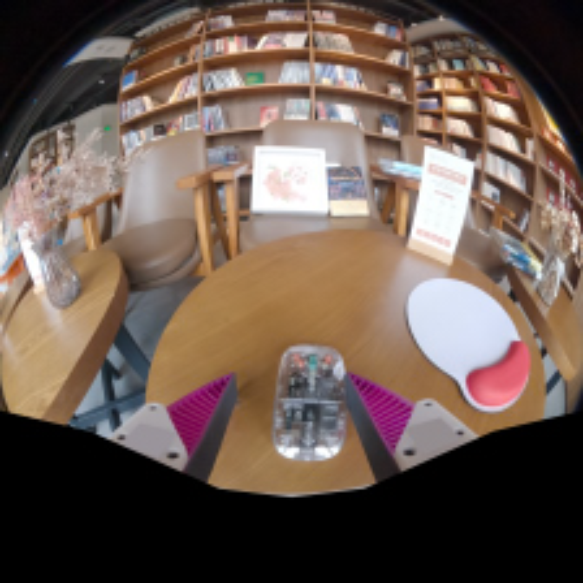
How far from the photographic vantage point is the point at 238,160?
1609 millimetres

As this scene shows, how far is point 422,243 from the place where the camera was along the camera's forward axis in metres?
0.413

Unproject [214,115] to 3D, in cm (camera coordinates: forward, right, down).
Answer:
(132.5, -61.4, -139.2)

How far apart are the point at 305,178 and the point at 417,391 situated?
2.775 feet

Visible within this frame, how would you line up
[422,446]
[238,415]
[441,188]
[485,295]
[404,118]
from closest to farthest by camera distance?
1. [422,446]
2. [238,415]
3. [485,295]
4. [441,188]
5. [404,118]

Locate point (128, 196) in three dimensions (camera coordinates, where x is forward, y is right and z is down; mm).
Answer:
(813, -787, -455)

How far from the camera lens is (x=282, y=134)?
0.823 m

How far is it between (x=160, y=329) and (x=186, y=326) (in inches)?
34.59

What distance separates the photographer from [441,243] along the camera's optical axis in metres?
0.388

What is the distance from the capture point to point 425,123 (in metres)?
2.276

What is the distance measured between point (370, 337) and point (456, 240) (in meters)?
0.307

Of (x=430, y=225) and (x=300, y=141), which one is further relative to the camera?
(x=300, y=141)

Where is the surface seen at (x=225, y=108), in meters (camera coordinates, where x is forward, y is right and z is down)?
(1.444, -0.588, -1.610)

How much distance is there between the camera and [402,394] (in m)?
0.190

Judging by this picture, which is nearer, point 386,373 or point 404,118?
point 386,373

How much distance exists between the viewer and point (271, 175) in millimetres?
819

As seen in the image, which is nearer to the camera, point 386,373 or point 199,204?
point 386,373

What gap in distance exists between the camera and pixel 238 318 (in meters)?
0.274

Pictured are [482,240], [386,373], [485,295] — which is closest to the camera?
[386,373]

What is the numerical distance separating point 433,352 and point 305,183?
79.3 cm

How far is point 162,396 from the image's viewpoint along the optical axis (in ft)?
0.600

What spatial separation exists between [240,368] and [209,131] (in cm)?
191.4

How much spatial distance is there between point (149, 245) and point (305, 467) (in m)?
0.789
